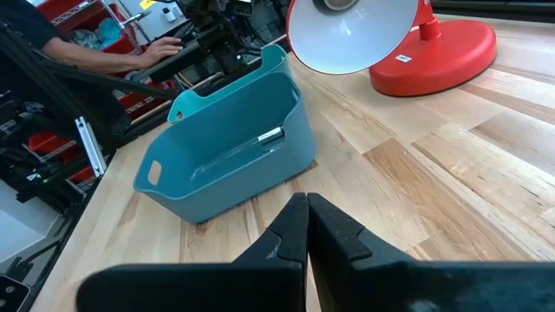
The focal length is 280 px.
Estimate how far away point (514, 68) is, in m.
0.300
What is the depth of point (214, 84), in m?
0.711
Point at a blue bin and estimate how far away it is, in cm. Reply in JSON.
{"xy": [236, 148], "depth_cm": 42.1}
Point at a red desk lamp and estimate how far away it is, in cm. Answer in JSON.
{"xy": [348, 33], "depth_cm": 29.1}
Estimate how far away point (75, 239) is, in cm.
44.0
